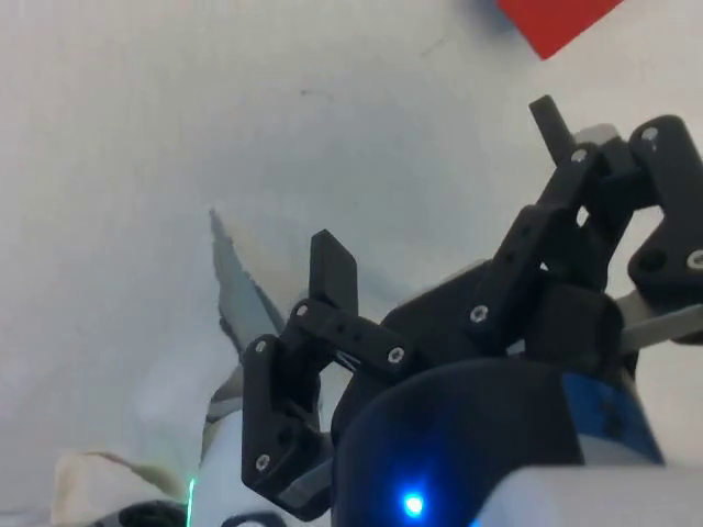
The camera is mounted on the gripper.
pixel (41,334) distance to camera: 49.6 centimetres
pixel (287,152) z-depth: 39.4 centimetres
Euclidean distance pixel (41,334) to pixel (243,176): 21.4 centimetres
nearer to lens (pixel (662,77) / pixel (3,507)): Pixel (662,77)
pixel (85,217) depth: 42.4 centimetres
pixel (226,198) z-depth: 41.5 centimetres
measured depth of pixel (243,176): 40.4 centimetres
